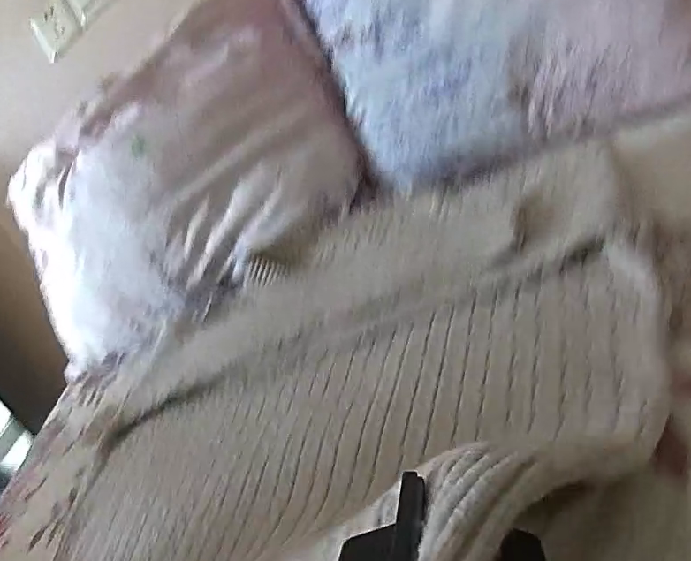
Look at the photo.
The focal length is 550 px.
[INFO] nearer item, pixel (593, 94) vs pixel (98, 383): pixel (593, 94)
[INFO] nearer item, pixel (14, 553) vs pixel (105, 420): pixel (14, 553)
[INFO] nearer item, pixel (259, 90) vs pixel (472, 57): pixel (472, 57)
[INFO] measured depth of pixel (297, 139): 56 centimetres
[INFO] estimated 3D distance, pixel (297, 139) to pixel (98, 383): 47 centimetres
